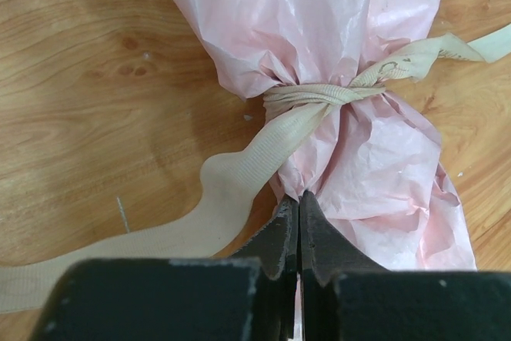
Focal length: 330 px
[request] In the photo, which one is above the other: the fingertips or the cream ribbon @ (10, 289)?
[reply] the fingertips
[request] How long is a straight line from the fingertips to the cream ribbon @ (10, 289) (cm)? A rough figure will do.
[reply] ~11 cm
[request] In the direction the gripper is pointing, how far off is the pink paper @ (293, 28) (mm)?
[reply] ~26 mm
